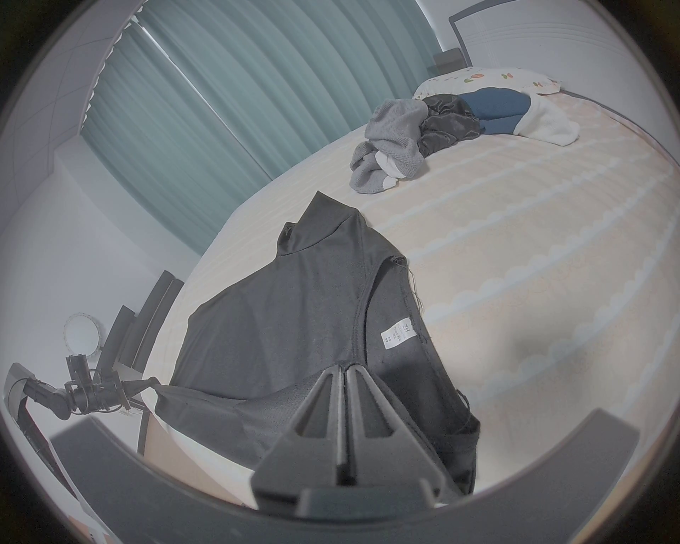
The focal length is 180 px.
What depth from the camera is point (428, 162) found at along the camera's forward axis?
0.32 m

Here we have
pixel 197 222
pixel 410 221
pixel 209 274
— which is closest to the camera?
pixel 410 221

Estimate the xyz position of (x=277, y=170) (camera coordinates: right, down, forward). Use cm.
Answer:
(-55.5, -90.3, 145.9)

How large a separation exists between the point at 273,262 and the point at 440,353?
33.5cm

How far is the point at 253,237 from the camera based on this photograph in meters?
0.58

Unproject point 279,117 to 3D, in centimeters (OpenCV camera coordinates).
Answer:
(-45.6, -118.9, 110.6)

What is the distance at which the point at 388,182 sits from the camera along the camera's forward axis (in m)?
0.32

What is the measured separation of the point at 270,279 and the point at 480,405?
348 millimetres

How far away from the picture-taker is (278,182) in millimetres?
984

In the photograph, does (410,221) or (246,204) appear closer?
(410,221)

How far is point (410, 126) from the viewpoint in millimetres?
288

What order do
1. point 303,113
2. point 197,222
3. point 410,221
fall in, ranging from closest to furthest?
point 410,221
point 303,113
point 197,222

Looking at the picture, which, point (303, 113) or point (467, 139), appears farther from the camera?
point (303, 113)

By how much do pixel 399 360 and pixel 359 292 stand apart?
89mm

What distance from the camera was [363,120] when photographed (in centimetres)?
114.8

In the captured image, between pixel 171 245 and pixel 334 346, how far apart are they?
2835mm

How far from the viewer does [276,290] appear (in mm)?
305

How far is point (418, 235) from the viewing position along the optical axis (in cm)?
22.2

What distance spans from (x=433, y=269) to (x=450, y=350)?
86mm

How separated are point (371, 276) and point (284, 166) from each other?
162.3cm

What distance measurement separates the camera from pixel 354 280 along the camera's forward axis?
227 mm

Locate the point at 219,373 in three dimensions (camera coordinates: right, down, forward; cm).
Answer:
(-20.6, 17.2, 25.5)

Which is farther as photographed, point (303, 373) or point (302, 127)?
point (302, 127)
